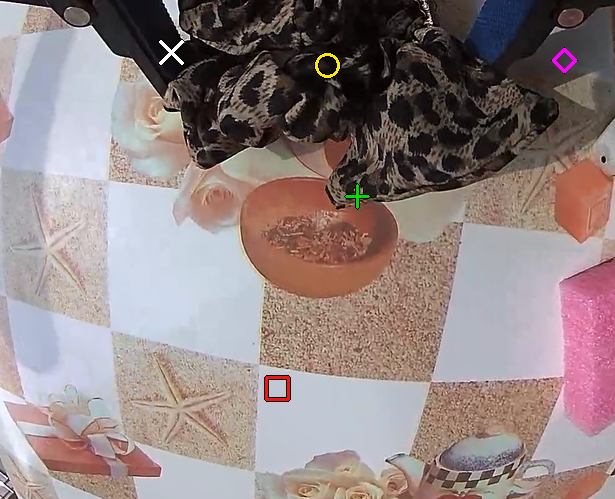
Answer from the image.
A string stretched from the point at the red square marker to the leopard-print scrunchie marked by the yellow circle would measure 4.5 in.
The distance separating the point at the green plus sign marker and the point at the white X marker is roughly 2.6 in.
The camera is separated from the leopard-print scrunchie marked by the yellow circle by 3.3 in.
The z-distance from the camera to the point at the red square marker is 5.6 in.
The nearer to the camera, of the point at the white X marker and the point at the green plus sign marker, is the point at the white X marker.
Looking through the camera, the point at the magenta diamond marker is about 4.2 in away.
